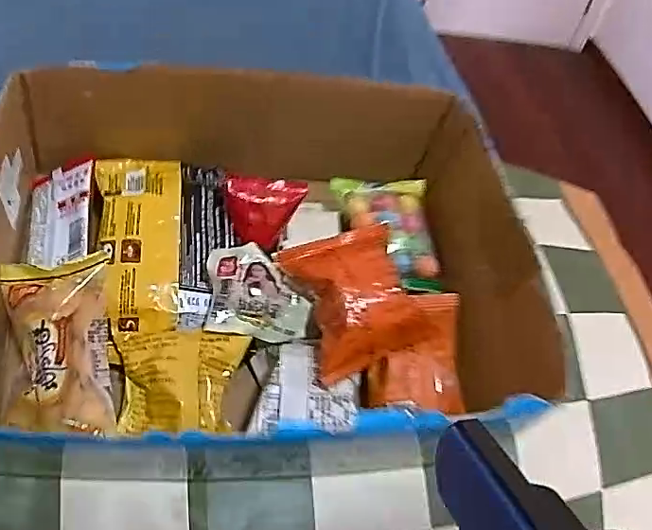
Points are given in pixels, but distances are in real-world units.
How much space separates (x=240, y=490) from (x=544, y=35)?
2343 mm

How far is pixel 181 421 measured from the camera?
1.214ft

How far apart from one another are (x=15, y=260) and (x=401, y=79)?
830 mm

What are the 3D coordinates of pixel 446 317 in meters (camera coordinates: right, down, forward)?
(0.092, 0.039, 0.437)

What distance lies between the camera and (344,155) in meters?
0.50

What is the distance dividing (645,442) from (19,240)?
566 millimetres

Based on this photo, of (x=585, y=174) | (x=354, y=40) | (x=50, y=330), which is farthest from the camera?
(x=585, y=174)

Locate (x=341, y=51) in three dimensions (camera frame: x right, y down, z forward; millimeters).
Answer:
(42, -422, 1123)

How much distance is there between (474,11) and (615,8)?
64.4 centimetres

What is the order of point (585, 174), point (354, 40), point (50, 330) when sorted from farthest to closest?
point (585, 174), point (354, 40), point (50, 330)

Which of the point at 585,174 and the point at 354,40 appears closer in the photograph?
the point at 354,40

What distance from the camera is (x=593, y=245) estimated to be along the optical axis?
579mm

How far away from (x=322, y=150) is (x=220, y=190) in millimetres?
95

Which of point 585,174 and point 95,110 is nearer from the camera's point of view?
point 95,110

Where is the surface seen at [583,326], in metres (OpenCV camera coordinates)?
(0.249, 0.057, 0.523)

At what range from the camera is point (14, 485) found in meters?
0.32

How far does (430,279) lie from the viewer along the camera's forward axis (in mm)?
475

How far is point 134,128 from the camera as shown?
1.456 ft

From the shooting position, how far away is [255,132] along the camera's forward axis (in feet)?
1.54

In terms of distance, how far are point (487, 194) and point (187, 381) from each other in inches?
10.11

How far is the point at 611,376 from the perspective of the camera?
494mm

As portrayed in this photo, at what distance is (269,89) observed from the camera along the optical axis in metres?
0.44

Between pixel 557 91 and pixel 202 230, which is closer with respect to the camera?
pixel 202 230
